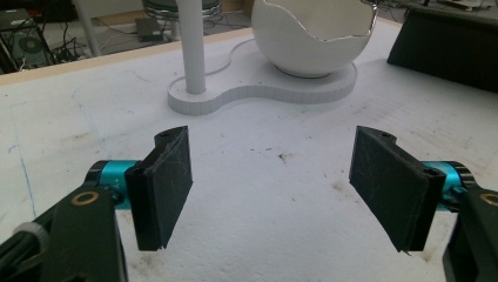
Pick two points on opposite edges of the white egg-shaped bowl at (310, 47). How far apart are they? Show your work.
True span: about 11.9 cm
Edges: (255, 38), (369, 38)
Span in the image = 369 - 255 = 114 px
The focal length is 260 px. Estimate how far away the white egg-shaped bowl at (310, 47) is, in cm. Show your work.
Depth = focal length * true span / span in the image = 260 * 11.9 / 114 = 27.1 cm
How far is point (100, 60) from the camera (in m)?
0.328
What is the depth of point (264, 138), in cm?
23.8
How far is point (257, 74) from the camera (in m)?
0.301
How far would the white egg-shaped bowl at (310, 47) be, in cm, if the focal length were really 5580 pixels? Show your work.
Depth = focal length * true span / span in the image = 5580 * 11.9 / 114 = 582.5 cm
